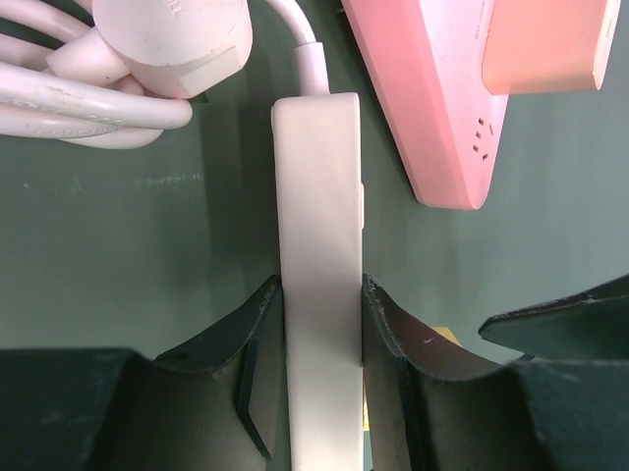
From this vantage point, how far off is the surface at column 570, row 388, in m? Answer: 0.031 m
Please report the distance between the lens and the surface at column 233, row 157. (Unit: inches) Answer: 5.7 in
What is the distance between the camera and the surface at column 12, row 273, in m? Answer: 0.111 m
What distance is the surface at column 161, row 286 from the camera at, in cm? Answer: 13.7 cm
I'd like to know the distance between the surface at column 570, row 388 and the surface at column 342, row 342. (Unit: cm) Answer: 10.3 cm
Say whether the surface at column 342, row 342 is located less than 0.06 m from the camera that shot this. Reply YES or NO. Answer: NO
